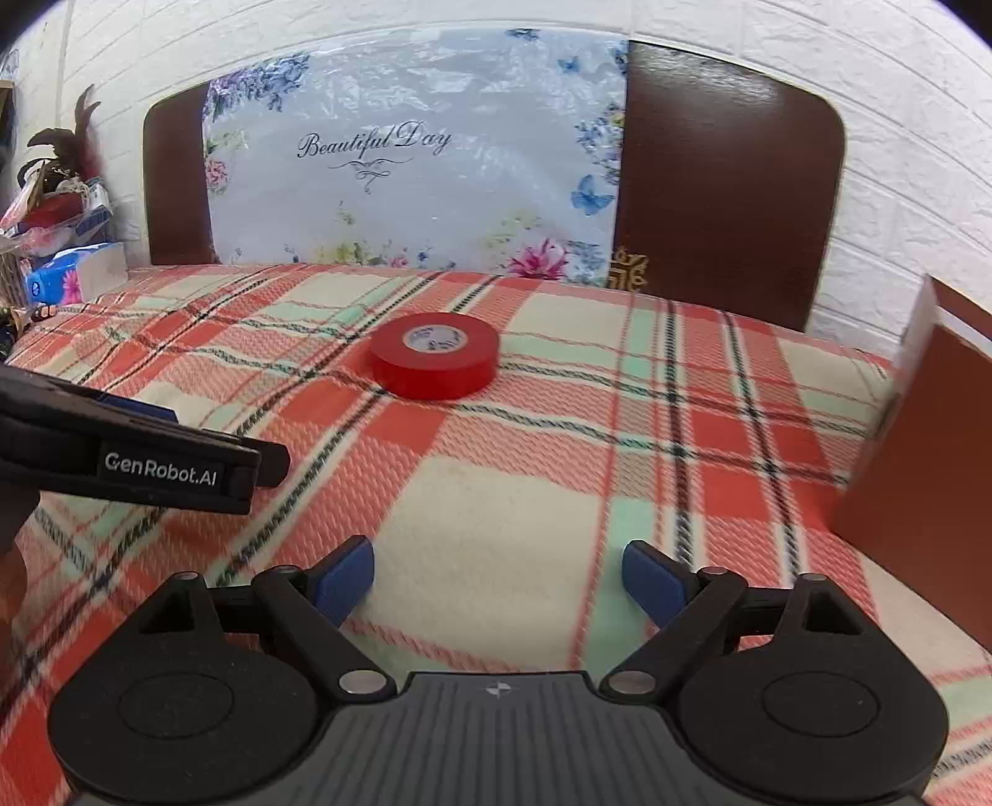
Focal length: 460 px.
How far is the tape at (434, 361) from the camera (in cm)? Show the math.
Physical size ≈ 6.6 cm
Edge pixels: (370, 356), (498, 356)
Size in the image = 498 - 370 = 128 px
Depth = focal length · physical size / size in the image = 460 · 6.6 / 128 = 23.7 cm
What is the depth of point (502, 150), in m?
0.34
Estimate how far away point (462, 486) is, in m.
0.18
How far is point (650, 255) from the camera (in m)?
0.36
